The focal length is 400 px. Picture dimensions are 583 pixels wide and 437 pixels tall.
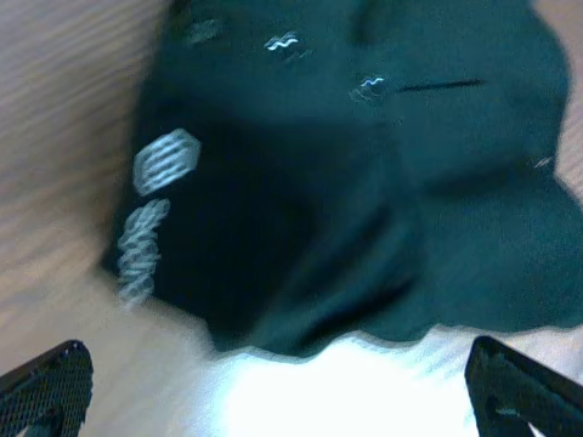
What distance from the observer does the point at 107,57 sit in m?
0.225

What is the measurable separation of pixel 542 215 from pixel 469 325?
0.255ft

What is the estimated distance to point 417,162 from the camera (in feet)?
0.766

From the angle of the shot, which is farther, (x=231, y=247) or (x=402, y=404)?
(x=402, y=404)

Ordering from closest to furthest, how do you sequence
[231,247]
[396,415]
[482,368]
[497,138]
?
[482,368] → [231,247] → [396,415] → [497,138]

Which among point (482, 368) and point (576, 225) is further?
point (576, 225)

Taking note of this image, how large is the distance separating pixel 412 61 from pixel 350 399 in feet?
0.657

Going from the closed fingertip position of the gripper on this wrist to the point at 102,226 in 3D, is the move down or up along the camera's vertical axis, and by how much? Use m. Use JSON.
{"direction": "up", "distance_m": 0.029}

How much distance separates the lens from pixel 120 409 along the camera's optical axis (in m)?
0.206

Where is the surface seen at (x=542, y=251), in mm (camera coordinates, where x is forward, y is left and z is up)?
(234, -145, -19)

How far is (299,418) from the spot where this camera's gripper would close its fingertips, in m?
0.145

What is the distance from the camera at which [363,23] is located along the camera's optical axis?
8.99 inches

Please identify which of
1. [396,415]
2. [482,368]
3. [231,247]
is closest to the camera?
[482,368]

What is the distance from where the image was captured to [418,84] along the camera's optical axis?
0.239 metres

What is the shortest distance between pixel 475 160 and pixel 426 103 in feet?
0.148

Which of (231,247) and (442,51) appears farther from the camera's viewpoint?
(442,51)

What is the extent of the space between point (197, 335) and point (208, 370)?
0.066 ft

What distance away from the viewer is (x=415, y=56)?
9.40 inches

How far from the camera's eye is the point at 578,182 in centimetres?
25.3

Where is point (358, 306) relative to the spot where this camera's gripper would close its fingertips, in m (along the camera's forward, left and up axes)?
(0.114, -0.041, -0.012)

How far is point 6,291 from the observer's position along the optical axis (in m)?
0.205

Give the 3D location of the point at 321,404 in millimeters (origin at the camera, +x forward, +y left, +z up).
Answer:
(220, -16, -104)

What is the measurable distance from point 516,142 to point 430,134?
5.7 cm

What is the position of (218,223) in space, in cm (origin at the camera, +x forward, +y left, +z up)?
(20.2, 3.8, -0.3)

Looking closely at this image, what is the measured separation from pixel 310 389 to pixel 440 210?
0.124m

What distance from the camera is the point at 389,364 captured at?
227 mm

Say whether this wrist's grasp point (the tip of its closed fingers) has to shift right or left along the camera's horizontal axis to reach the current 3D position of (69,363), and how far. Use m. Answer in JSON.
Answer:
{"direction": "left", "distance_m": 0.043}
